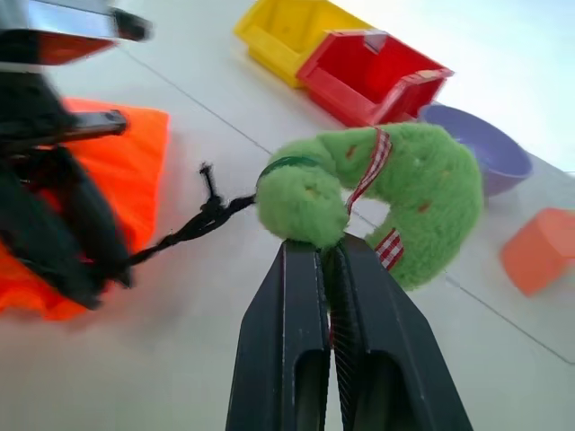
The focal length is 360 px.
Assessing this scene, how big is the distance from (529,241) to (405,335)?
13.07 inches

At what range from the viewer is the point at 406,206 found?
0.111 m

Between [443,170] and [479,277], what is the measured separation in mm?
258

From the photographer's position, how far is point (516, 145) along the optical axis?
0.439 meters

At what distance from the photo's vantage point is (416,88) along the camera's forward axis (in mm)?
440

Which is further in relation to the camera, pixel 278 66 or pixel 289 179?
pixel 278 66

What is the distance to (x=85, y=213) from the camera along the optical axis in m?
0.160

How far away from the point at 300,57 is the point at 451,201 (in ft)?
1.375

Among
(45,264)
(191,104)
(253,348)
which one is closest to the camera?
(253,348)

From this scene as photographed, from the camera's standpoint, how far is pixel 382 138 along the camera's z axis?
0.111m

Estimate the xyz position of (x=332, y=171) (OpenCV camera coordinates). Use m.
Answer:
(0.015, -0.013, 0.106)

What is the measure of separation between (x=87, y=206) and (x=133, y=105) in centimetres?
23.1

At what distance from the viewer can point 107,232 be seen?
6.37 inches

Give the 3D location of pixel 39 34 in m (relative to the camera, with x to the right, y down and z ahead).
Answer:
(-0.079, -0.059, 0.115)

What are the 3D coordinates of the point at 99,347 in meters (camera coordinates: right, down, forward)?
(-0.096, 0.070, 0.184)

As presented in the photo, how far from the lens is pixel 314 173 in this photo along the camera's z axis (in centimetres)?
9.6

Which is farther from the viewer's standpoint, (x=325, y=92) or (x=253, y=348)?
(x=325, y=92)

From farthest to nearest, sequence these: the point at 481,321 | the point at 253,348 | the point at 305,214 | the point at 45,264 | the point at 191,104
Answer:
the point at 191,104 > the point at 481,321 > the point at 45,264 > the point at 305,214 > the point at 253,348

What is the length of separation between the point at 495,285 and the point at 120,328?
0.307 m

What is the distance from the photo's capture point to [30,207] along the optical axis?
13.7 cm

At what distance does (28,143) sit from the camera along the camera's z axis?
0.143m

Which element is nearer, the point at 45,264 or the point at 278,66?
the point at 45,264

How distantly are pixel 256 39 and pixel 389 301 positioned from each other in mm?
512
